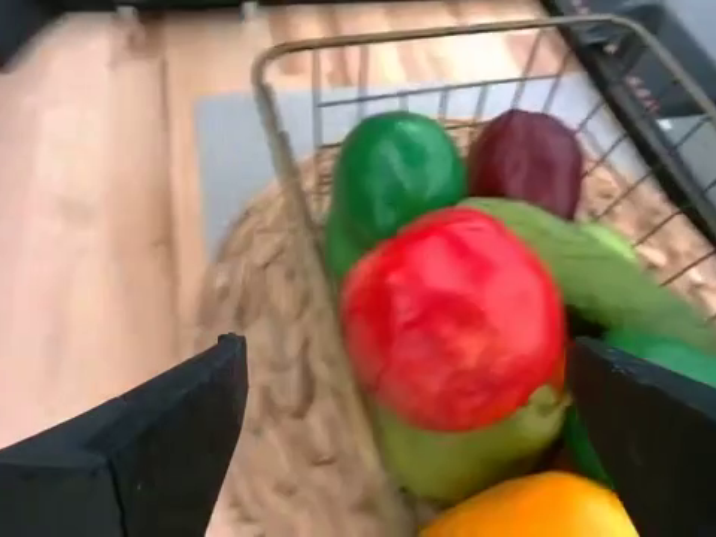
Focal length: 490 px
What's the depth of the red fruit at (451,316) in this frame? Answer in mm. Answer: 152
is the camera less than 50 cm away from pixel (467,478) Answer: yes
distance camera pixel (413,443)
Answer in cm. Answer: 21.3
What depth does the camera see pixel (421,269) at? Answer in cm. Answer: 16.1
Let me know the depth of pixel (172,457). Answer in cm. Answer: 7.2
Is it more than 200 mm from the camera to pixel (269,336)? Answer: yes
